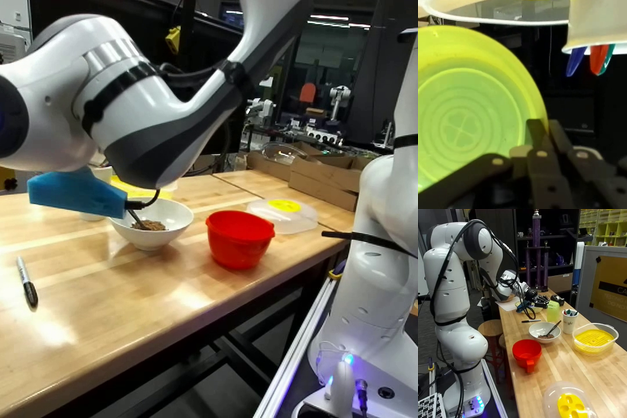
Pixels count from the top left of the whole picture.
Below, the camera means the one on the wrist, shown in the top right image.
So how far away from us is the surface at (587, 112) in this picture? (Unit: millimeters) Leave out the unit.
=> 1375
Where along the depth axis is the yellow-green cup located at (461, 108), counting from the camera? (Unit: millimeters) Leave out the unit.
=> 196
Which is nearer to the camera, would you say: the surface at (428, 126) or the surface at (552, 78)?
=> surface at (428, 126)
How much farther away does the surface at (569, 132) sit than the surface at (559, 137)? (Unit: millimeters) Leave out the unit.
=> 1292
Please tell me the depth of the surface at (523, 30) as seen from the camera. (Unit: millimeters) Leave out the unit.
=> 1511
